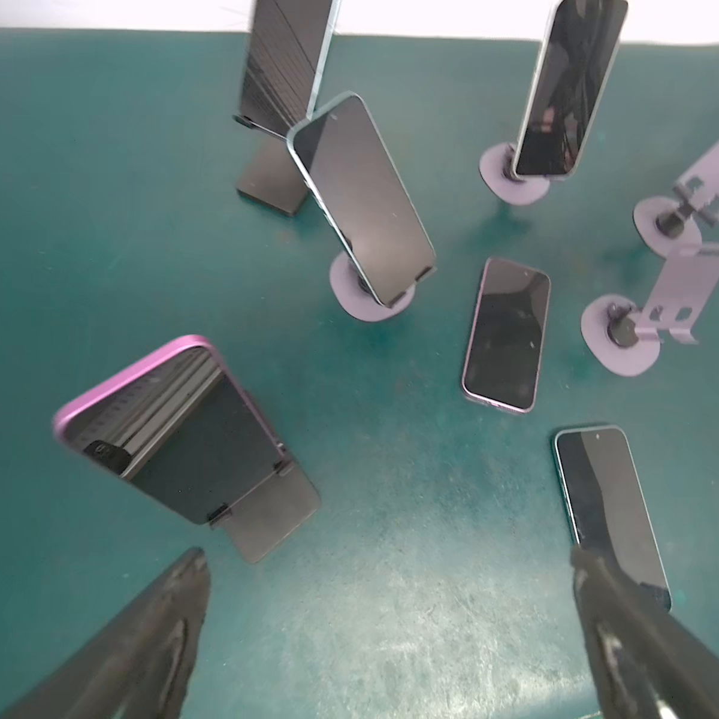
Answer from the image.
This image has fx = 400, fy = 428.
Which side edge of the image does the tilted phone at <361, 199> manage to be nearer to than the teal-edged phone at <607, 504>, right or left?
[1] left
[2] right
[1]
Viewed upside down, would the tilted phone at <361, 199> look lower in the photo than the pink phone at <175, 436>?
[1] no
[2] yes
[2]
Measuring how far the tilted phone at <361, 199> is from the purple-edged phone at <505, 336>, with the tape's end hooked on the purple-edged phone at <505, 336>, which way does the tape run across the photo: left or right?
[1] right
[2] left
[2]
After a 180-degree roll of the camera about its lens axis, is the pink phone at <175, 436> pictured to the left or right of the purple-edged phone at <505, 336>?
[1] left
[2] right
[2]
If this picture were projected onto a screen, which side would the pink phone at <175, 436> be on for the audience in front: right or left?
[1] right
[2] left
[2]
